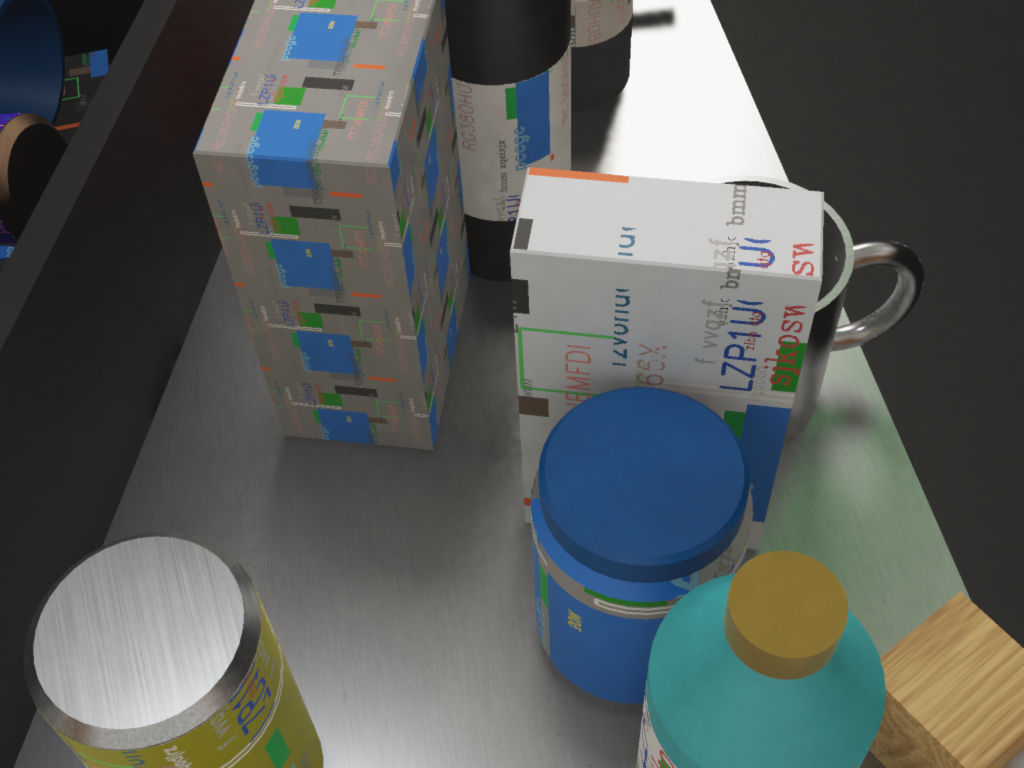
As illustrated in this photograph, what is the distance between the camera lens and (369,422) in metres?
0.524

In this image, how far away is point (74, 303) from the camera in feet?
1.532

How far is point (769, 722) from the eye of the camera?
33.6 centimetres

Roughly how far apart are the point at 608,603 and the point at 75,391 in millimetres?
215

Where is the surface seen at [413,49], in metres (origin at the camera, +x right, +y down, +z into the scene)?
(-0.033, -0.113, 0.436)

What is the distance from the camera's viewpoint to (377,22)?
1.462 feet

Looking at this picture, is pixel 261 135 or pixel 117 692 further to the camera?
pixel 261 135

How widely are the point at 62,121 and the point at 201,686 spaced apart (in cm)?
36.1

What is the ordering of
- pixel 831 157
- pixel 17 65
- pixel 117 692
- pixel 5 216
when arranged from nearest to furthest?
pixel 117 692 < pixel 5 216 < pixel 17 65 < pixel 831 157

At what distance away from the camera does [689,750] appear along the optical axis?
34.9 cm

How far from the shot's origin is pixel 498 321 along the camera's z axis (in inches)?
22.60

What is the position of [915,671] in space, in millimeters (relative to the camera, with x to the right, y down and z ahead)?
(132, 94, 422)

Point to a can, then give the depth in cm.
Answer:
(165, 662), 35.1 cm

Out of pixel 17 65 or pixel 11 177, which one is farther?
pixel 17 65

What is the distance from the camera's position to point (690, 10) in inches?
27.45

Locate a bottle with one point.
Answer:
(762, 673)

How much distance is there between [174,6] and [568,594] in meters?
0.292

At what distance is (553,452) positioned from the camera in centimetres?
40.6

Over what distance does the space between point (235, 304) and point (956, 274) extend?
1.377 feet
